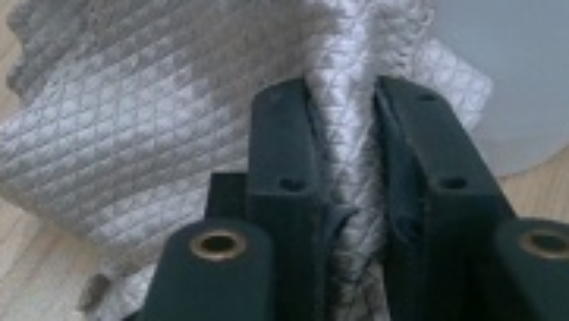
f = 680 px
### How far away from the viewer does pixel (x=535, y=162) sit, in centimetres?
Approximately 15.4 cm.

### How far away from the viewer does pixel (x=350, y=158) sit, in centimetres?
Approximately 9.1 cm.

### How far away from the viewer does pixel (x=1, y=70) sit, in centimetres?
Approximately 15.8 cm.

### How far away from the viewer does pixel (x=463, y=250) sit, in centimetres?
Approximately 7.2 cm.

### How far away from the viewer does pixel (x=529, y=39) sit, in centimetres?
Approximately 11.4 cm.

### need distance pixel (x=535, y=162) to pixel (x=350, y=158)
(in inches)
Approximately 3.1 in.

